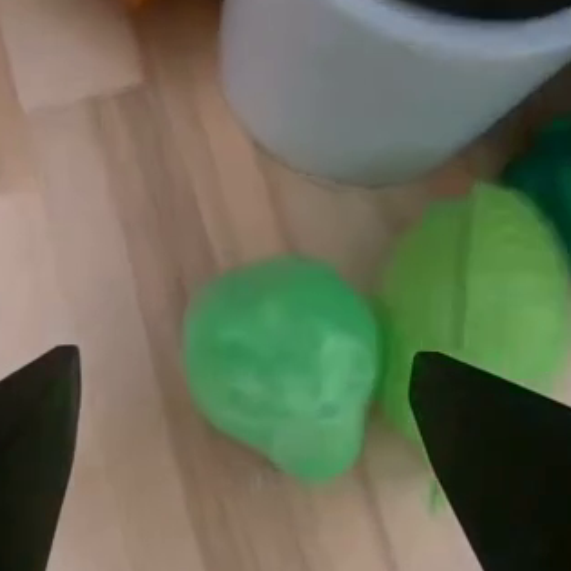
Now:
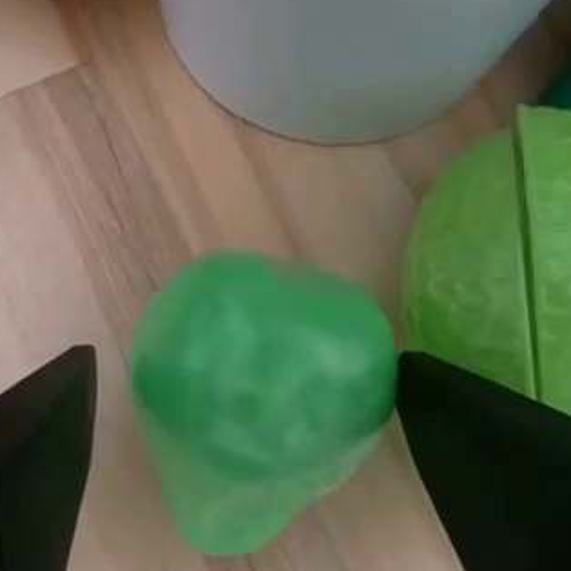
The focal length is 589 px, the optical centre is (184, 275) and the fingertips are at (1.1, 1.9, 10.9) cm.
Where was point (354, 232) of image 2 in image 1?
[340, 256]
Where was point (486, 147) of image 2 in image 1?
[444, 208]
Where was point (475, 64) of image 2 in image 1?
[454, 140]
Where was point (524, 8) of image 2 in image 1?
[497, 105]
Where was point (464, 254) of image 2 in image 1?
[417, 284]
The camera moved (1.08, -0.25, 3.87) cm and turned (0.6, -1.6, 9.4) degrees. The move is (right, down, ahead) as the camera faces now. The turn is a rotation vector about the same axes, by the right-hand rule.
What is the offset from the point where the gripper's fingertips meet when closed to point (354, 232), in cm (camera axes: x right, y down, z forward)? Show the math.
Same point in image 1: (340, 256)
Lens distortion: small
Without the rotation = (340, 256) rotated by (-0.6, 1.6, -9.4) degrees = (353, 235)
Parallax in y = 235 - 232 = 3 px, too small to triangulate
Estimated depth ~ 15.0 cm
Right of the camera = (x - centre x) * depth / focal length = (354 - 184) * 15.0 / 589 = 4.3 cm
Down from the camera = (y - centre y) * depth / focal length = (232 - 275) * 15.0 / 589 = -1.1 cm
From the fingertips = (right, down, depth) - fingertips = (4.3, -1.1, 15.0) - (1.1, 1.9, 10.9) = (3.2, -3.0, 4.1) cm
Between the fingers? no
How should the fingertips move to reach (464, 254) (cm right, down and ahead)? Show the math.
Same point in image 1: (417, 284)
Lens distortion: small
Without the rotation = (417, 284) rotated by (-0.6, 1.6, -9.4) degrees = (435, 250)
Parallax in x = 435 - 464 = -29 px
Pixels from centre = 435 - 184 = 251 px
Depth = (focal length * move right - pixels from centre * move ahead) / parallax = (589 * 1.08 - 251 * 3.87) / (-29) = (636.12 - 971.37) / (-29) = -335.25 / (-29) = 11.6 cm
Right of the camera = (x - centre x) * depth / focal length = (464 - 184) * 11.6 / 589 = 5.5 cm
Down from the camera = (y - centre y) * depth / focal length = (254 - 275) * 11.6 / 589 = -0.4 cm
From the fingertips = (right, down, depth) - fingertips = (5.5, -0.4, 11.6) - (1.1, 1.9, 10.9) = (4.4, -2.3, 0.7) cm
Between the fingers? no
